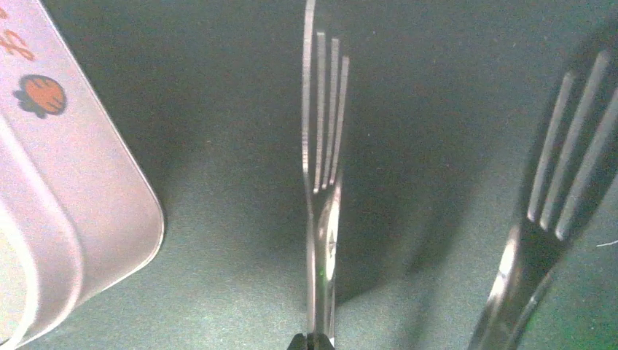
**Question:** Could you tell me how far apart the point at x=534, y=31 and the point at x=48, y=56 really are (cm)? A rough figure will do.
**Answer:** I'd say 17 cm.

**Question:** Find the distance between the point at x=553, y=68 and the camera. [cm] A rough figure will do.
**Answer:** I'd say 11 cm.

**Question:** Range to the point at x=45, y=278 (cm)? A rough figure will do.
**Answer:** Around 7 cm.

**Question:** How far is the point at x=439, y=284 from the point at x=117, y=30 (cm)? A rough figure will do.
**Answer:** Around 16 cm, point to point.

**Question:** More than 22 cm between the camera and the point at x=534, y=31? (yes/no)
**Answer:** no

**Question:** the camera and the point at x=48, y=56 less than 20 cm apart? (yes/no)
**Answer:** yes

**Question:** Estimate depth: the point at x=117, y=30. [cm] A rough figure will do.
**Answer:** 12 cm.

